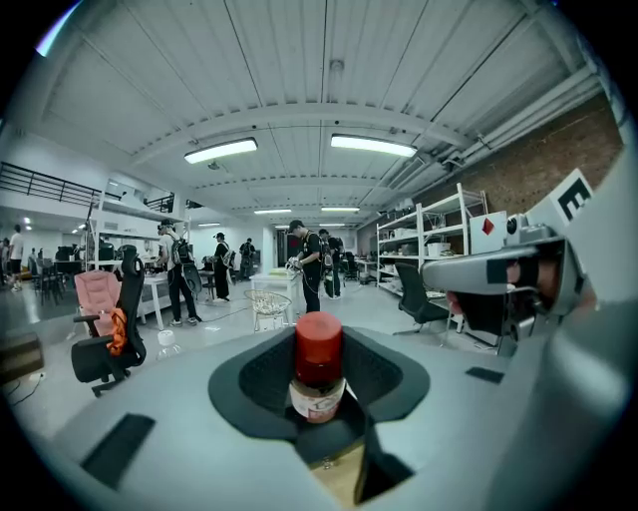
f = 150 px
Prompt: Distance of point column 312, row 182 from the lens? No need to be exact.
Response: ~328 cm

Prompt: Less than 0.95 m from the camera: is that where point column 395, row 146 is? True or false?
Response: false

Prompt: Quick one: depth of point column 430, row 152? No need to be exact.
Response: ~200 cm

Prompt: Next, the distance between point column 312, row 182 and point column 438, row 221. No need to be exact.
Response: ~283 cm

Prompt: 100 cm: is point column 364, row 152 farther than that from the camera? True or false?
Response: true

